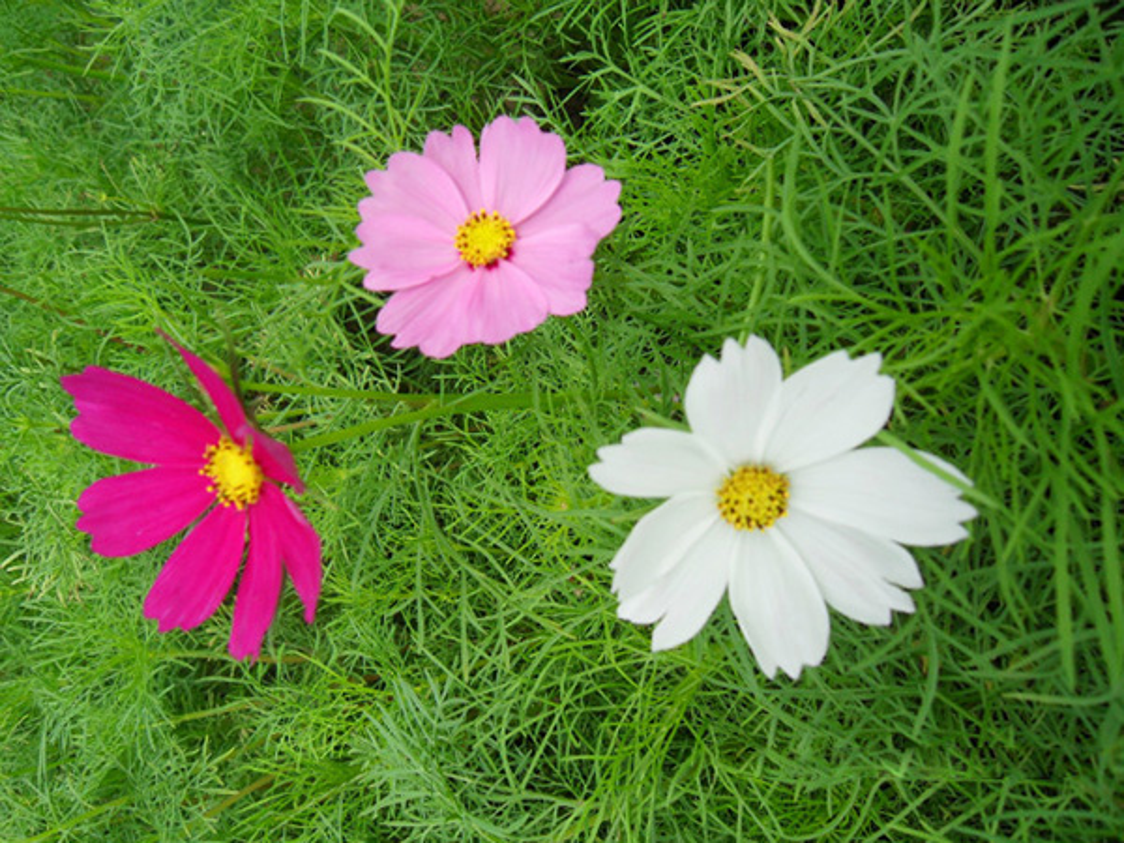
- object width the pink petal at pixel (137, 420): 1.7 cm
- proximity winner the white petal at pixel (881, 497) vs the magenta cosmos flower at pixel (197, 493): the white petal
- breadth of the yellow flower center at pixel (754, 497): 1.4 cm
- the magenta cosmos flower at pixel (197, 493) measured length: 7.6 cm
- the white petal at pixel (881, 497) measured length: 3.4 cm
